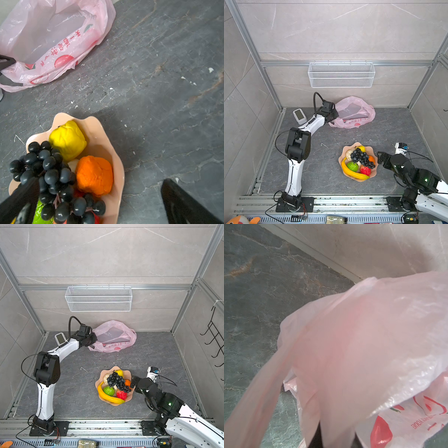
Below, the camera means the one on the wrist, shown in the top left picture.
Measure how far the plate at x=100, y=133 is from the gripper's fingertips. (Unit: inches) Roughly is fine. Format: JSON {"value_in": 6}
